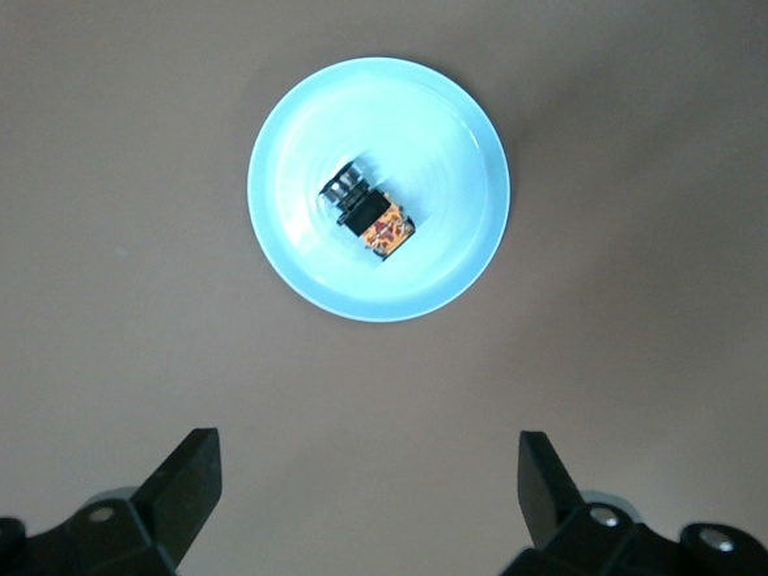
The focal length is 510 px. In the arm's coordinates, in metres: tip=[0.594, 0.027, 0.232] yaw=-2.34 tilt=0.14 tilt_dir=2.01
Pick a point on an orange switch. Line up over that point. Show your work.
Orange switch: pixel (369, 214)
Going straight down, the gripper lands at: (401, 284)
Offset right in the picture ≈ -0.020 m
Offset up in the picture ≈ 0.056 m
Picture right, in the arm's axes = (cos(yaw), sin(yaw)) = (cos(-2.34), sin(-2.34)) = (-0.696, -0.718)
Picture up, in the arm's axes = (-sin(yaw), cos(yaw)) = (0.718, -0.696)
Move = offset right × picture right + offset up × picture up = -0.020 × (-0.696, -0.718) + 0.056 × (0.718, -0.696) = (0.054, -0.025) m
Goal = tip + move = (0.594, 0.027) + (0.054, -0.025) = (0.648, 0.002) m
Length of the move = √(0.054² + (-0.025)²) = 0.060 m
Lined up before moving (within 0.02 m)? 0.060 ≥ 0.02, so no
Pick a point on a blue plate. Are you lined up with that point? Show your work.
Blue plate: pixel (462, 262)
Going straight down, the gripper lands at: (401, 284)
Offset right in the picture ≈ 0.046 m
Offset up in the picture ≈ 0.016 m
Picture right, in the arm's axes = (cos(yaw), sin(yaw)) = (cos(-2.34), sin(-2.34)) = (-0.696, -0.718)
Picture up, in the arm's axes = (-sin(yaw), cos(yaw)) = (0.718, -0.696)
Move = offset right × picture right + offset up × picture up = 0.046 × (-0.696, -0.718) + 0.016 × (0.718, -0.696) = (-0.021, -0.044) m
Goal = tip + move = (0.594, 0.027) + (-0.021, -0.044) = (0.573, -0.017) m
Length of the move = √((-0.021)² + (-0.044)²) = 0.049 m
Lined up (within 0.02 m)? 0.049 ≥ 0.02, so no
